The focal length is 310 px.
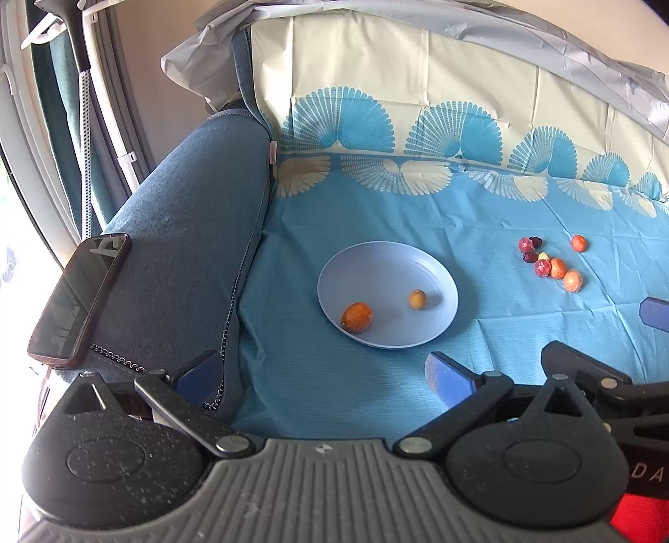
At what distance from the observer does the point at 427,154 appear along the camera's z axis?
69.7 cm

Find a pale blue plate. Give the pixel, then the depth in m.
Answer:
(435, 284), 0.448 m

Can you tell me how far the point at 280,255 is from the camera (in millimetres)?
518

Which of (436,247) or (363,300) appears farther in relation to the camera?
(436,247)

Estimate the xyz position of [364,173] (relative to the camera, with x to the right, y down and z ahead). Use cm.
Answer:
(9.0, -24.8, 70.2)

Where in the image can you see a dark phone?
(80, 295)

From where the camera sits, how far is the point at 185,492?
0.04 m

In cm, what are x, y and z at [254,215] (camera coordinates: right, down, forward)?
(-12.6, -10.9, 52.5)

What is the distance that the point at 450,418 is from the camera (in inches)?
2.76

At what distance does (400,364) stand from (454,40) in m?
0.71

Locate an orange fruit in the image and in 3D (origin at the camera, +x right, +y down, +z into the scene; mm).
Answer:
(356,316), at (38, 48, 390)

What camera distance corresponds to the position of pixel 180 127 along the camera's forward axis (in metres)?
0.85

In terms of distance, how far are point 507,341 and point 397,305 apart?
17.2 centimetres

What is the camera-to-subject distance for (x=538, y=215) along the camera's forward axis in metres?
0.59

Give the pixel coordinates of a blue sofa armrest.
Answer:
(180, 234)

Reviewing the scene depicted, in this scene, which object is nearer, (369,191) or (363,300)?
(363,300)

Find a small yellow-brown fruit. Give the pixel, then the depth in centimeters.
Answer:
[417, 299], 42.2 centimeters

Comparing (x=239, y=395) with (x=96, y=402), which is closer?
(x=96, y=402)

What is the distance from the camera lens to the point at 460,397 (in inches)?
4.01

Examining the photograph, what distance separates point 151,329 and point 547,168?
976 millimetres

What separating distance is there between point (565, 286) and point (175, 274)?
59.6 centimetres

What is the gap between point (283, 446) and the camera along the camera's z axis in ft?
0.20
